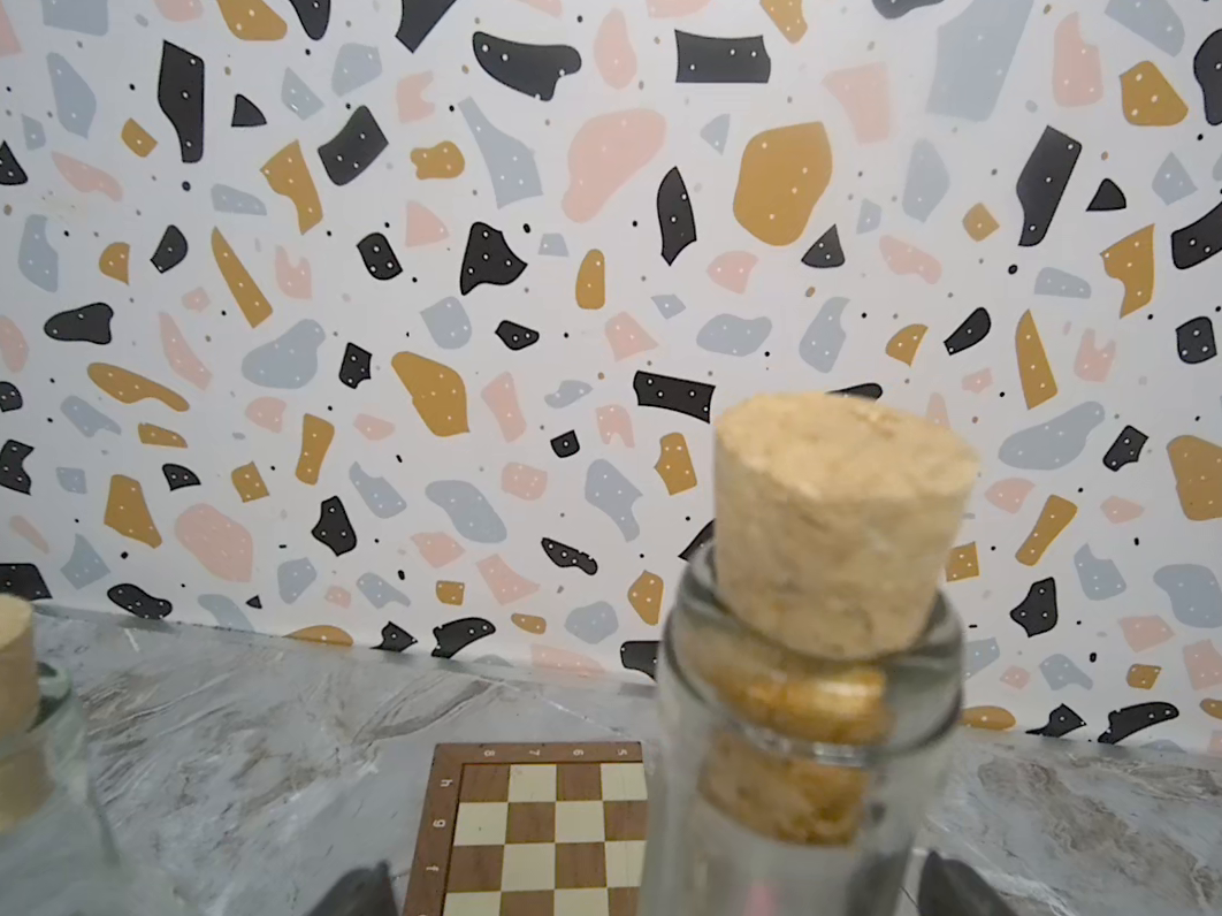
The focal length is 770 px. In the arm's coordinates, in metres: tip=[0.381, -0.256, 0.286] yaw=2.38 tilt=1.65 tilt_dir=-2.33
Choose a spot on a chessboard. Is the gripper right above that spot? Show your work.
Chessboard: pixel (528, 894)
Spot straight below the gripper: (663, 901)
Offset right in the image ≈ -0.038 m
Offset up in the image ≈ 0.199 m
Image right, in the arm's axes = (cos(yaw), sin(yaw)) = (cos(2.38), sin(2.38)) = (-0.724, 0.690)
Image up, in the arm's axes = (-sin(yaw), cos(yaw)) = (-0.690, -0.724)
Move = offset right × image right + offset up × image up = -0.038 × (-0.724, 0.690) + 0.199 × (-0.690, -0.724) = (-0.110, -0.170) m
Goal = tip + move = (0.381, -0.256) + (-0.110, -0.170) = (0.271, -0.426) m
Distance to move = √((-0.110)² + (-0.170)²) = 0.202 m
Lined up (within 0.02 m)? 0.202 ≥ 0.02, so no
